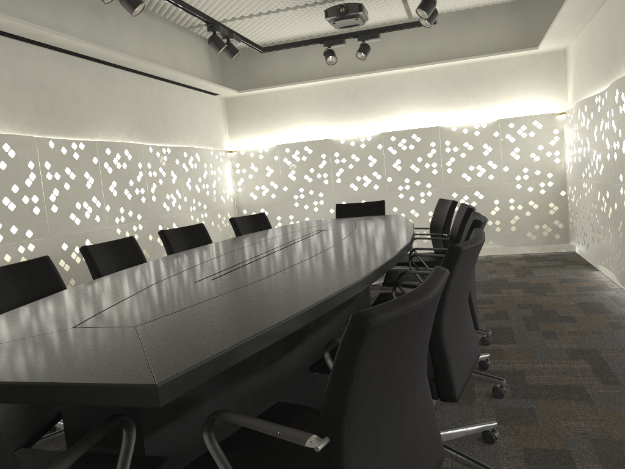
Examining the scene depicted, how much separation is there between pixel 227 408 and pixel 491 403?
1.20 metres

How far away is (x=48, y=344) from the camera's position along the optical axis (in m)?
1.21

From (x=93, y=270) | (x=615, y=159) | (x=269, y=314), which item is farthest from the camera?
(x=615, y=159)

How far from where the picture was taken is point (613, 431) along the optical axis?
74.3 inches

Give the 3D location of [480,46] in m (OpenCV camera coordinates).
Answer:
(1.73, -1.93, 5.57)

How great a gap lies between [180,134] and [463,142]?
2882 mm

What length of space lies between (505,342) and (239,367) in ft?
6.11

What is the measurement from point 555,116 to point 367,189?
2.00 metres

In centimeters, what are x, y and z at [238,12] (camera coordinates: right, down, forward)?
(-65, -196, 478)

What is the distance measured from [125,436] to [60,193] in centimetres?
300

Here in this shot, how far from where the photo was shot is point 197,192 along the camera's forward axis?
217 inches

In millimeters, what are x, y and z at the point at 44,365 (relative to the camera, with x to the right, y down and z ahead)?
(-522, 255, 1053)

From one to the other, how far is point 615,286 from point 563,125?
79.1 inches

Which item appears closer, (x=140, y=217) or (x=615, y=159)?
(x=615, y=159)

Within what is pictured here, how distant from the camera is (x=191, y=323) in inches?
50.2

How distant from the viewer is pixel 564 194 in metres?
5.52

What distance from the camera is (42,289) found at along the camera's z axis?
2186mm

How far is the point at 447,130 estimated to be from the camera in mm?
5632

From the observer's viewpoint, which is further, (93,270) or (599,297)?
(599,297)

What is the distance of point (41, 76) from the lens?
143 inches

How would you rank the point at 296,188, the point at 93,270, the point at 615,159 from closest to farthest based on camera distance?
1. the point at 93,270
2. the point at 615,159
3. the point at 296,188

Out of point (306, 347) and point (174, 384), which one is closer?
point (174, 384)

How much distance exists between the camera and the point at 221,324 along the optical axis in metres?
1.24
